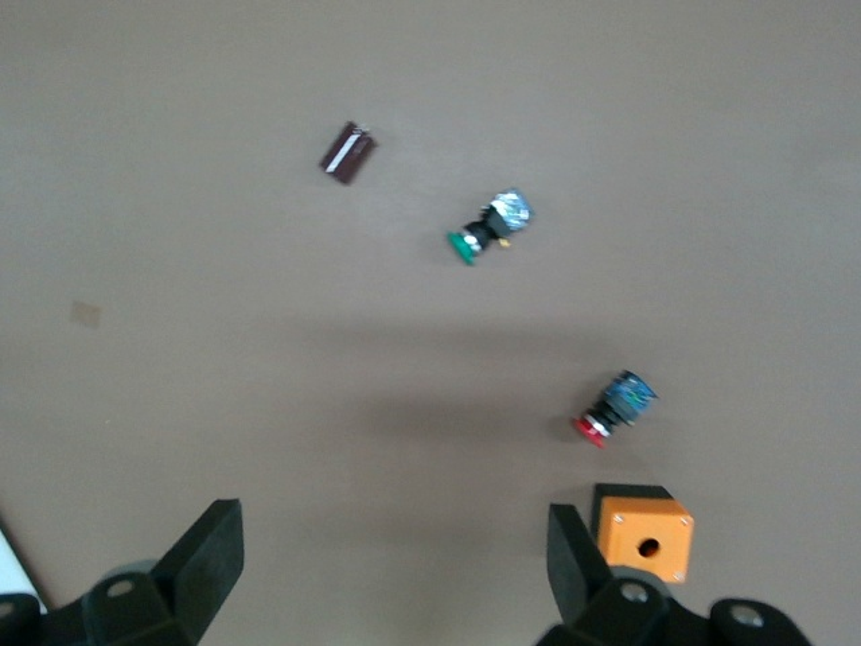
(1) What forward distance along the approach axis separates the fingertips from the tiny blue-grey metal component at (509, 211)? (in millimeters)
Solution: 335
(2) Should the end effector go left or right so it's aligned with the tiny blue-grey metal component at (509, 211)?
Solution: right
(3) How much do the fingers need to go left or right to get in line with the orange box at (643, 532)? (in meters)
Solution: right by 0.215
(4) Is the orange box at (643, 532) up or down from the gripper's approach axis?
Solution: down
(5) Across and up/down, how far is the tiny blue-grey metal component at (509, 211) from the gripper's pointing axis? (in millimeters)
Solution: right by 84, up by 127
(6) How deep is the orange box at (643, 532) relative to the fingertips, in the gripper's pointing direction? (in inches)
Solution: 12.3
